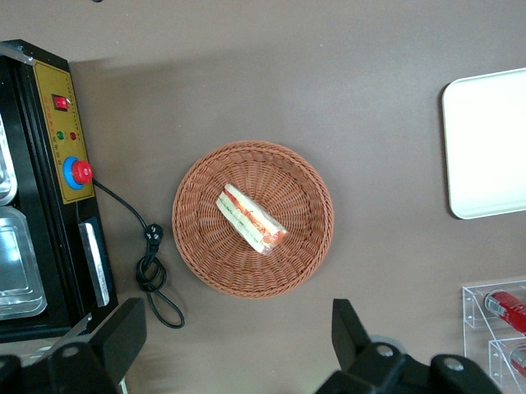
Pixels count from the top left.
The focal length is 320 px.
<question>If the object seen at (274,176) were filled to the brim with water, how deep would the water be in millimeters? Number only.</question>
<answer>43</answer>
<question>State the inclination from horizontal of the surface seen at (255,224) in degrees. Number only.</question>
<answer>43</answer>
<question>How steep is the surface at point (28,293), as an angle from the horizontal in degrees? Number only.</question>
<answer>7</answer>
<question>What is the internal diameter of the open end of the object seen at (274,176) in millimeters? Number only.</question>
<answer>274</answer>
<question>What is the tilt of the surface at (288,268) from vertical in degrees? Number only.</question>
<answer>45</answer>
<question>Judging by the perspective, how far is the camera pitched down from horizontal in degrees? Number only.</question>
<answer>82</answer>
